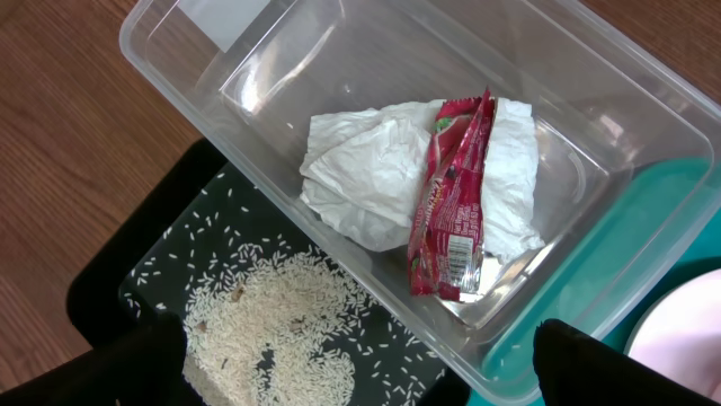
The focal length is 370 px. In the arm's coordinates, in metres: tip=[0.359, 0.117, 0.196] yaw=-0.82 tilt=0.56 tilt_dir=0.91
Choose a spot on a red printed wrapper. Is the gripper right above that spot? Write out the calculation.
Red printed wrapper: pixel (446, 232)
Going straight down, the gripper lands at: (378, 286)
Error right in the picture ~ 0.043 m
Error up in the picture ~ 0.030 m
Picture right, in the arm's axes = (cos(yaw), sin(yaw)) = (cos(-0.82), sin(-0.82)) = (0.682, -0.731)
Picture up, in the arm's axes = (-sin(yaw), cos(yaw)) = (0.731, 0.682)
Move = error right * picture right + error up * picture up = 0.043 * (0.682, -0.731) + 0.030 * (0.731, 0.682) = (0.051, -0.011) m
New position = tip + move = (0.359, 0.117) + (0.051, -0.011) = (0.410, 0.106) m
Length of the move = sqrt(0.051**2 + (-0.011)**2) = 0.052 m
Lined up (within 0.02 m)? 0.052 >= 0.02, so no
